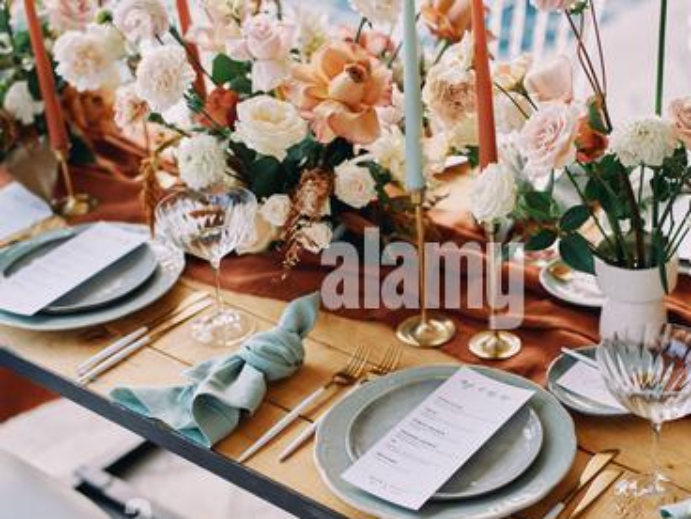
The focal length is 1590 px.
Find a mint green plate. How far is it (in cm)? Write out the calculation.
Pixel: (447, 510)
Edges: (316, 448), (573, 459)
Size in the image = √((573 − 316)² + (459 − 448)²) = 257 px
Real size ≈ 25.1 cm
Distance from the camera = focal length × real size ÷ size in the image = 1590 × 25.1 ÷ 257 = 155.3 cm
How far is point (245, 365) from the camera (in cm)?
170.5
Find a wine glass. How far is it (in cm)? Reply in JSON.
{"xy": [656, 399], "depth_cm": 148.1}
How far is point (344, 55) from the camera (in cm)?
175.3
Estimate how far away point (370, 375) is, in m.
1.728
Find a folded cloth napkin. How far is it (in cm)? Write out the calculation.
Pixel: (228, 380)
Edges: (160, 420), (316, 320)
Size in the image = √((316 − 160)² + (420 − 320)²) = 185 px
Real size ≈ 19.5 cm
Distance from the camera = focal length × real size ÷ size in the image = 1590 × 19.5 ÷ 185 = 167.6 cm
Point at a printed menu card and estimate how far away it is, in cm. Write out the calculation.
Pixel: (436, 439)
Edges: (365, 489), (507, 384)
Size in the image = √((507 − 365)² + (489 − 384)²) = 177 px
Real size ≈ 17.6 cm
Distance from the camera = focal length × real size ÷ size in the image = 1590 × 17.6 ÷ 177 = 158.1 cm
